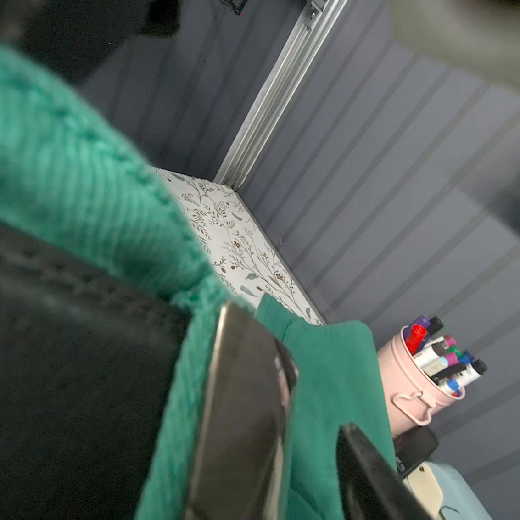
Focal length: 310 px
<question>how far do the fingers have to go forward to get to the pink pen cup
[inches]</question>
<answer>7.5 inches</answer>
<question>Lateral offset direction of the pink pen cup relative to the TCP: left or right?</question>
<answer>right</answer>
